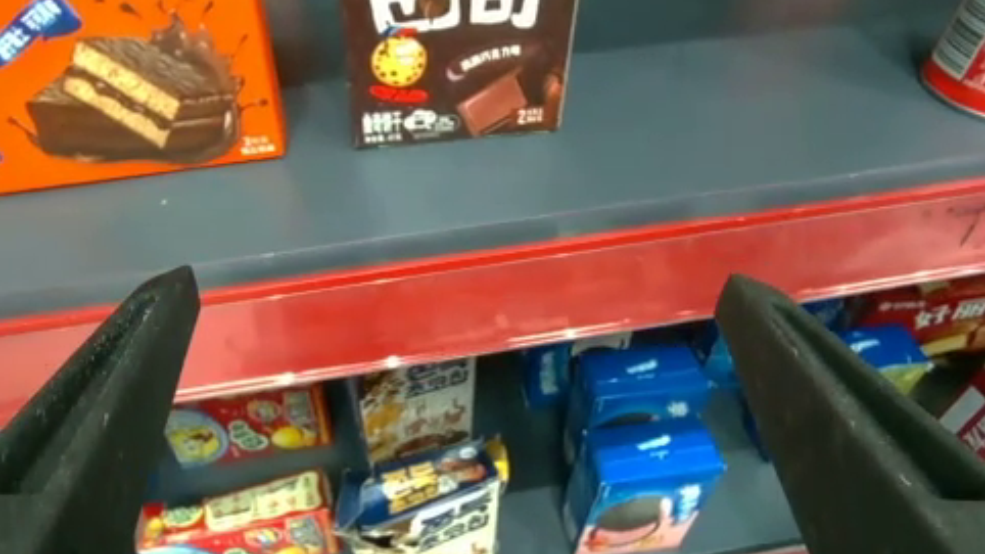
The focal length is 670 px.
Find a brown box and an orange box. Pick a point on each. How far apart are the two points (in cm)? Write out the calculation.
Brown box: pixel (456, 19), depth ~ 24.5 cm
Orange box: pixel (74, 70), depth ~ 23.7 cm
Offset in the image plane ~ 13.9 cm
Depth offset = 24.5 - 23.7 = 0.8 cm
Distance = sqrt(offset in the image plane**2 + depth offset**2) = sqrt(13.9**2 + 0.8**2) = 13.9 cm
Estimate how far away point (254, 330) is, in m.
0.236
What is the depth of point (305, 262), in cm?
24.1
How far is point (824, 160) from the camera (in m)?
0.270
